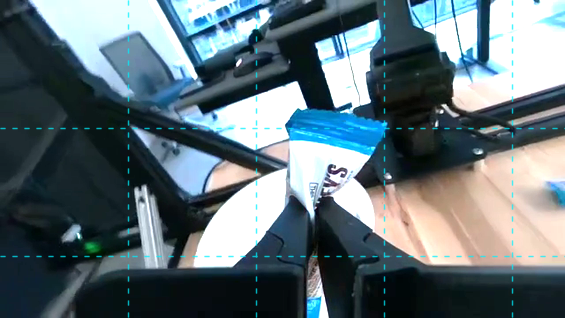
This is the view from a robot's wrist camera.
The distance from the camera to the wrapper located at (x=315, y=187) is nine centimetres.
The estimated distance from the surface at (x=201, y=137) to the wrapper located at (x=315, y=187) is twenty-nine centimetres.
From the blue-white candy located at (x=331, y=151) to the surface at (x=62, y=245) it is sixty centimetres.
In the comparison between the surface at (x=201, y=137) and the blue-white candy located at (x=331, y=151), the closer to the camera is the blue-white candy located at (x=331, y=151).
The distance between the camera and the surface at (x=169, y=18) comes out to three hundred centimetres.
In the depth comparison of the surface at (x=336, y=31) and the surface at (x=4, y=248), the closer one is the surface at (x=4, y=248).
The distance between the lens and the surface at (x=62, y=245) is fifty centimetres.
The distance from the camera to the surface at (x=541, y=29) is two hundred twenty-one centimetres.
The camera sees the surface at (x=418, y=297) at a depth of four centimetres.
